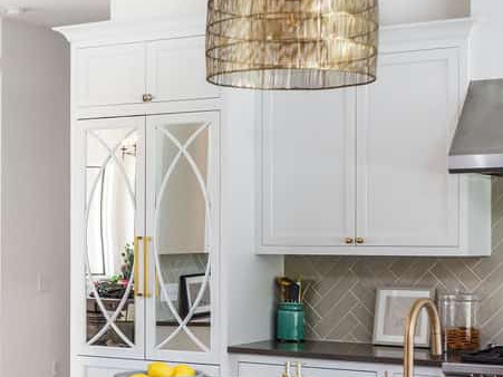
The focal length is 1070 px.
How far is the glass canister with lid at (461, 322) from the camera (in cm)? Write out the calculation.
Endpoints: (457, 291), (461, 352)
True size ≈ 27.9 cm
Size in pixels = √((461 − 457)² + (352 − 291)²) = 61 px
Distance = focal length × true size / size in pixels = 1070 × 27.9 / 61 = 489.4 cm
